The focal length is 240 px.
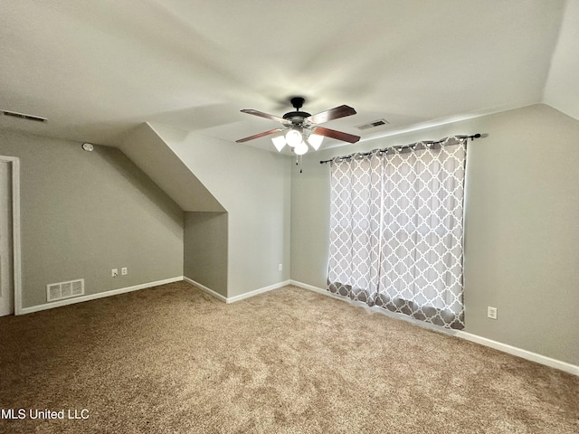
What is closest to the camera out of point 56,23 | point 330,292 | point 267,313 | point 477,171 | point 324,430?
point 56,23

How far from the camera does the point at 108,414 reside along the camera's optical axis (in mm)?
1627

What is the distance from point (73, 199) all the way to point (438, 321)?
16.6ft

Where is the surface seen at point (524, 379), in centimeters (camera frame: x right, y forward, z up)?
(196, 201, -136)

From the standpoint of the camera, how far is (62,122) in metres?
2.70

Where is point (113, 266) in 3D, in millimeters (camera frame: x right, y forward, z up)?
(-2786, 3812, -781)

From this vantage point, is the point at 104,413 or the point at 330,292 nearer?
the point at 104,413

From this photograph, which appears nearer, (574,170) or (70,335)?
(574,170)

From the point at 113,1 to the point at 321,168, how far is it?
3107 mm

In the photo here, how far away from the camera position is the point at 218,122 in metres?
2.75

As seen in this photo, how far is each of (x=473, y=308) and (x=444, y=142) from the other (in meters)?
1.82

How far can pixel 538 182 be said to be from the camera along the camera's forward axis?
2.21 meters

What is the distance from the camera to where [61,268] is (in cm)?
338

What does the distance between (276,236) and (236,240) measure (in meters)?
0.80

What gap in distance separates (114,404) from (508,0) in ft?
10.8

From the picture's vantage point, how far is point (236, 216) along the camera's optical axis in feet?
11.9

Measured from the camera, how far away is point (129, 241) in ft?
13.0

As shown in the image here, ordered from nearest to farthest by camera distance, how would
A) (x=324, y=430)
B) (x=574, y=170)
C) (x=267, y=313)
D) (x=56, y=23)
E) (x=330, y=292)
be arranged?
1. (x=56, y=23)
2. (x=324, y=430)
3. (x=574, y=170)
4. (x=267, y=313)
5. (x=330, y=292)

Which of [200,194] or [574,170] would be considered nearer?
[574,170]

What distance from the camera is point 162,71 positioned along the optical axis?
5.69ft

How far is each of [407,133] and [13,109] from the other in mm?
4230

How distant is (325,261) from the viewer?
390cm

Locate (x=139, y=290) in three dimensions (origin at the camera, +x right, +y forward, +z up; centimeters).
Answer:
(-249, 400, -122)
